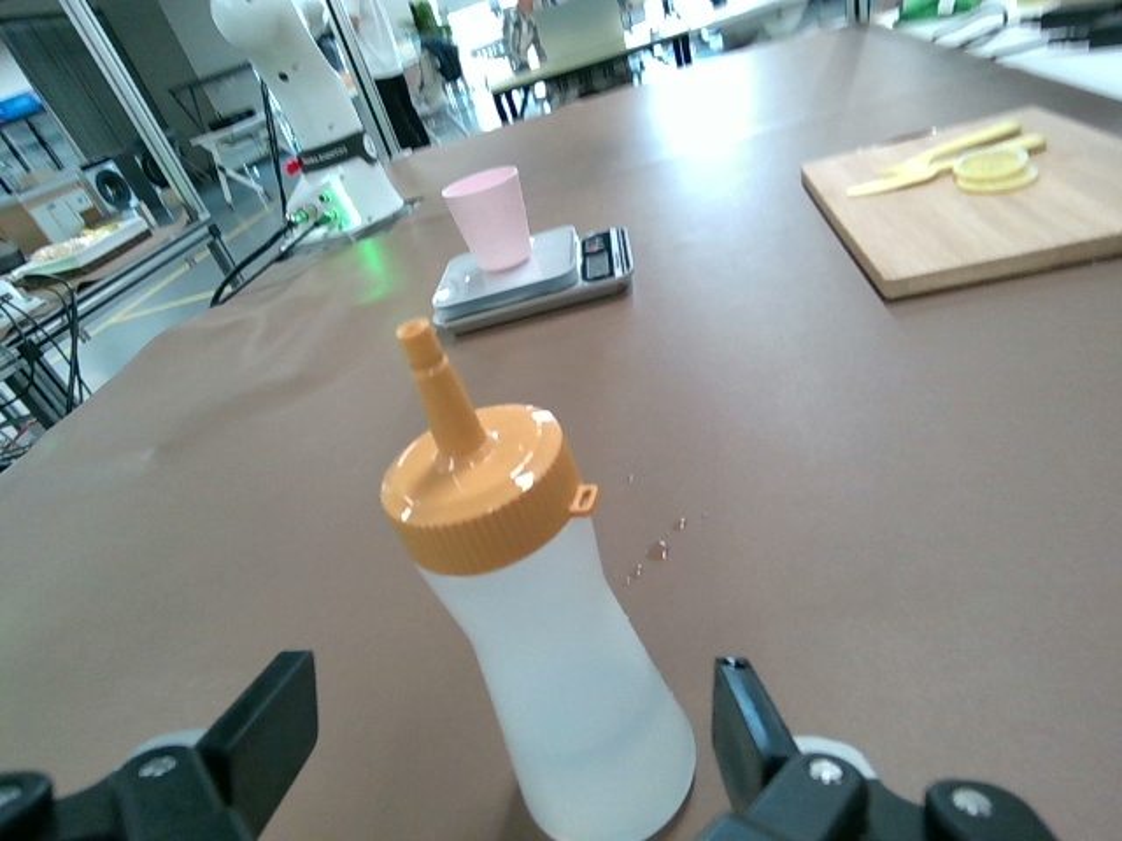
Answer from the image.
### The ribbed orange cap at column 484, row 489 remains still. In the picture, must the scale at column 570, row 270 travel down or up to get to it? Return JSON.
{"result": "down"}

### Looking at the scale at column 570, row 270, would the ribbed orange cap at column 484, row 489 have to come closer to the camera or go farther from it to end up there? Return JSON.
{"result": "farther"}

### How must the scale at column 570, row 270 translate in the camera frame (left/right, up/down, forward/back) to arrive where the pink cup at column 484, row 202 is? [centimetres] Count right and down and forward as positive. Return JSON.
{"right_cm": -7.9, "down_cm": -6.0, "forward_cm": -1.7}

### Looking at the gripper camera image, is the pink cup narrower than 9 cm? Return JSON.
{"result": true}

